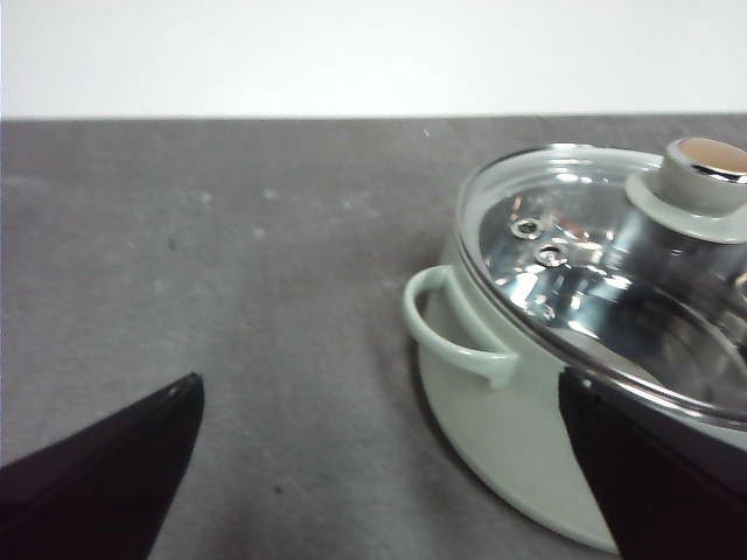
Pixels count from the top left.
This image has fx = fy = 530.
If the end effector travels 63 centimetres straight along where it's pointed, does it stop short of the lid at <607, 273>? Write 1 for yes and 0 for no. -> 0
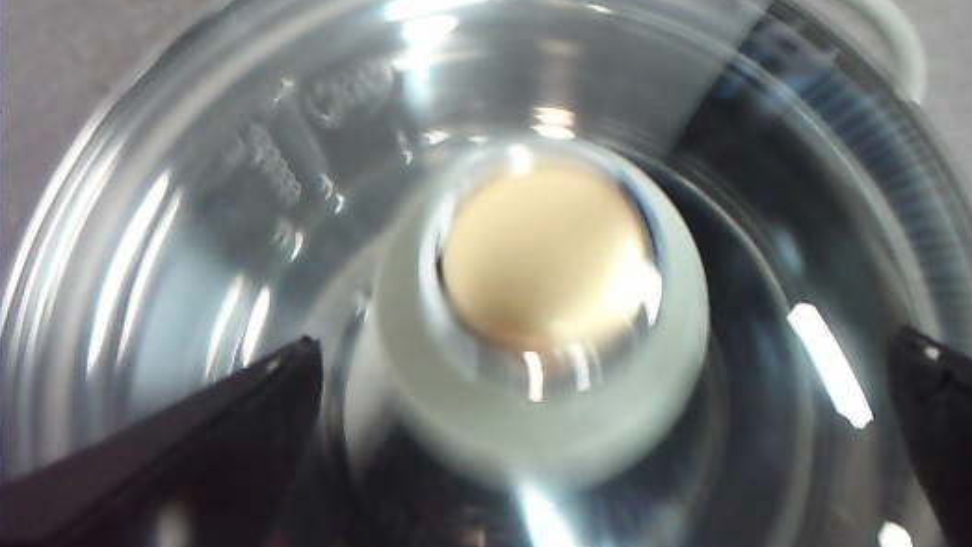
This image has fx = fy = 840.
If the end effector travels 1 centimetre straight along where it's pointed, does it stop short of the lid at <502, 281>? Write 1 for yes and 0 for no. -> 1
